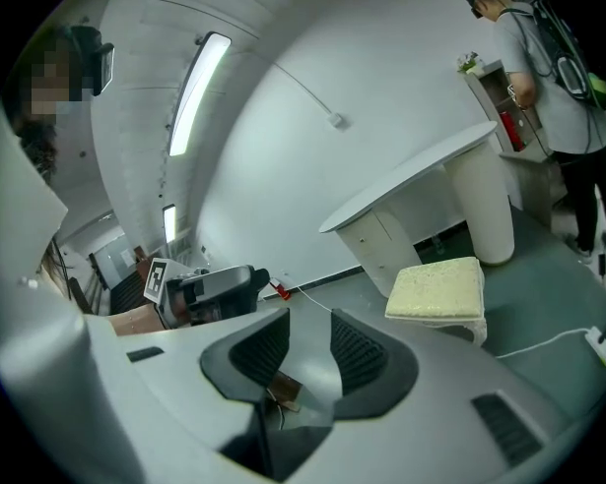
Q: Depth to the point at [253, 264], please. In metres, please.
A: Its depth is about 2.238 m.
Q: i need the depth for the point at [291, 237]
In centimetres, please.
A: Roughly 166.8 cm from the viewpoint.
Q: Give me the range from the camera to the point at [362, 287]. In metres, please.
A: Somewhere near 1.288 m.
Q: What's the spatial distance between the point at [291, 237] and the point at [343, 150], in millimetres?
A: 1029 mm or so.
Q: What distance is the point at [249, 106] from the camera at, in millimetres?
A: Looks like 1104 mm.
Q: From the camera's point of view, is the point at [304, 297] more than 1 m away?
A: yes
